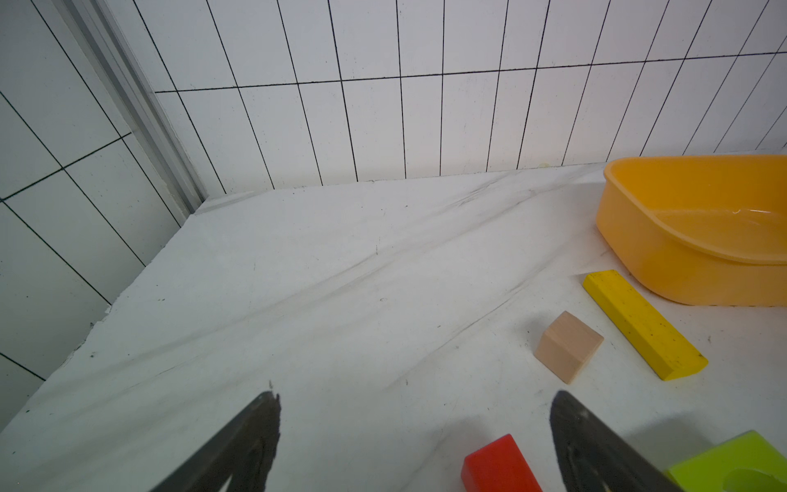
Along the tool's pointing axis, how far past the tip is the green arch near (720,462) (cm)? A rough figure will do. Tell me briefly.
Something like 2 cm.
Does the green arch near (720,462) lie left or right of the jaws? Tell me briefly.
Hmm, right.
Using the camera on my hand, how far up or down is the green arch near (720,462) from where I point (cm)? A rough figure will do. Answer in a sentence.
The green arch near (720,462) is 7 cm down.
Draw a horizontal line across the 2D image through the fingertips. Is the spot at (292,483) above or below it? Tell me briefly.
The spot at (292,483) appears below the fingertips in the 2D image.
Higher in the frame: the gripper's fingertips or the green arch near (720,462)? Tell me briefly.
In the frame, the gripper's fingertips appear higher than the green arch near (720,462).
